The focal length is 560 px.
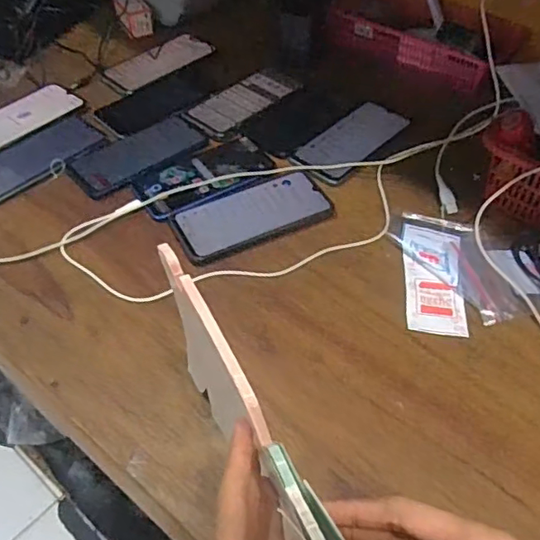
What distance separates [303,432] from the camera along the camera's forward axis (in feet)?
1.499

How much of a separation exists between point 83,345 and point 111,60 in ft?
1.623

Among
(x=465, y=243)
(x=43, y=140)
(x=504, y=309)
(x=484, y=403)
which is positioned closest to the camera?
(x=484, y=403)

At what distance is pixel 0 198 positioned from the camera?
0.627 meters

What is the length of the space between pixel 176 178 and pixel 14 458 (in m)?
0.930

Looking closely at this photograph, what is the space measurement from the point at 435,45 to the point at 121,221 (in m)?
0.487

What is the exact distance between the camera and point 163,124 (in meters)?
0.728

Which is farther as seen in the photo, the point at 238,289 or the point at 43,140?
the point at 43,140

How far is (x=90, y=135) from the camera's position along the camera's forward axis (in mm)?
704

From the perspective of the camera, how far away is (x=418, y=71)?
0.770 metres

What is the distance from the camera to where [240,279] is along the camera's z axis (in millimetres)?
561

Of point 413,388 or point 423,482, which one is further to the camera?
point 413,388

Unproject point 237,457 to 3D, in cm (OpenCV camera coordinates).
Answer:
(-1.7, 10.0, 29.5)

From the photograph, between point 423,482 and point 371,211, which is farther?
point 371,211

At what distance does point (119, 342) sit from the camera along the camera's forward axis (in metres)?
0.514

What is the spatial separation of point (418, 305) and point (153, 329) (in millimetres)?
255

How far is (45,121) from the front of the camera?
0.733m

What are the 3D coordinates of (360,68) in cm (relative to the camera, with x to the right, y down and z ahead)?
(12.6, -27.9, 79.1)

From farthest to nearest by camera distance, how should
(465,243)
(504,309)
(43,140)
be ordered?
(43,140), (465,243), (504,309)

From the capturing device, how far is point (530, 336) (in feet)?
1.735

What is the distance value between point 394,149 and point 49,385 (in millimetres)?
470

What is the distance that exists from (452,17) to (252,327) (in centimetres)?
52.7

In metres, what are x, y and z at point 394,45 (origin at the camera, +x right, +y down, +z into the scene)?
(0.172, -0.310, 0.791)
